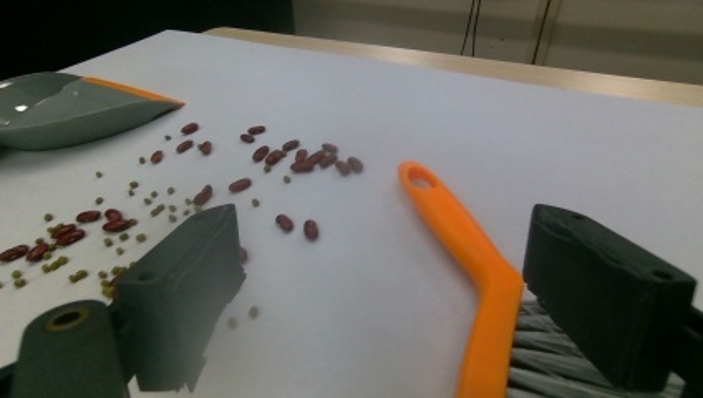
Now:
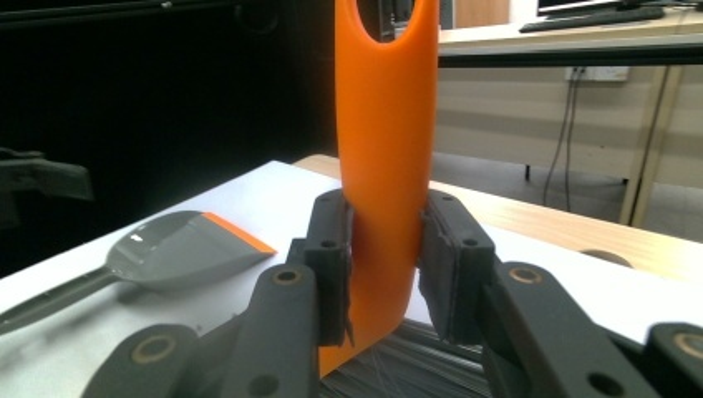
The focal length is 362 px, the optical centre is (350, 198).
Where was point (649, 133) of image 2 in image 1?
[541, 23]
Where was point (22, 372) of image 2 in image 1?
out of view
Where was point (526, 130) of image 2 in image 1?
[435, 23]
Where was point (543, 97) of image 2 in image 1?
out of view
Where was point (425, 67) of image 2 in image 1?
moved
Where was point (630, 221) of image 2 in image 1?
hidden
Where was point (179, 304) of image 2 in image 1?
[68, 158]
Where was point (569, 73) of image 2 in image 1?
out of view
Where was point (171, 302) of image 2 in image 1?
[56, 158]
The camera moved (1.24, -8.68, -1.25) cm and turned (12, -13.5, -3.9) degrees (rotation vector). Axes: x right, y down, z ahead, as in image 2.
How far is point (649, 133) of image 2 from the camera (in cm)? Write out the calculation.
In image 1: (541, 23)
Lens distortion: small
Without the rotation = (541, 23) rotated by (-12, 13.5, 3.9) degrees = (657, 105)
Disparity in y = 105 - 133 = -28 px
Pixels from centre = 105 - 198 = -93 px
Depth = (focal length * move down - pixels from centre * move ahead) / disparity = (362 * (-8.68) - (-93) * (-1.25)) / (-28) = (-3142.16 - 116.25) / (-28) = -3258.41 / (-28) = 116.4 cm
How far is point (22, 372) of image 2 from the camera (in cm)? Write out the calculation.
In image 1: out of view, so can't triangulate
Depth ~ 31.8 cm
